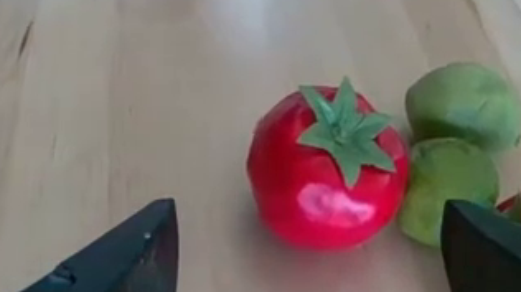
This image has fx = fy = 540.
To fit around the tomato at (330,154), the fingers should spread 6 cm.
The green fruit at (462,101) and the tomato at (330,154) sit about 10 cm from each other.
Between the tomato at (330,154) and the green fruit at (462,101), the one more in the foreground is the tomato.
